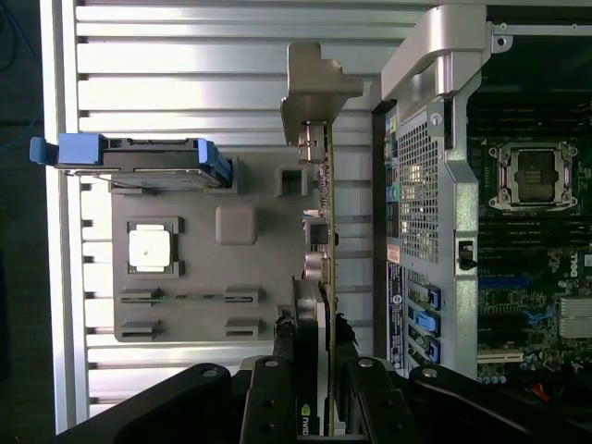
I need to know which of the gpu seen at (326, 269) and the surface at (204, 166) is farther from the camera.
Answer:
The surface at (204, 166) is further.
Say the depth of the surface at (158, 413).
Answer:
Estimated at 8.2 centimetres.
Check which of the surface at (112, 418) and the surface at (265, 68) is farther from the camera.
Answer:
The more distant is the surface at (265, 68).
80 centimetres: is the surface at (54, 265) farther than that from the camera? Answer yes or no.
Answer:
no
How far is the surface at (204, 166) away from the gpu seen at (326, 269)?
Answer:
It's about 14.6 centimetres.
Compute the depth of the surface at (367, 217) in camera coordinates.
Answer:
It's about 41.2 centimetres away.
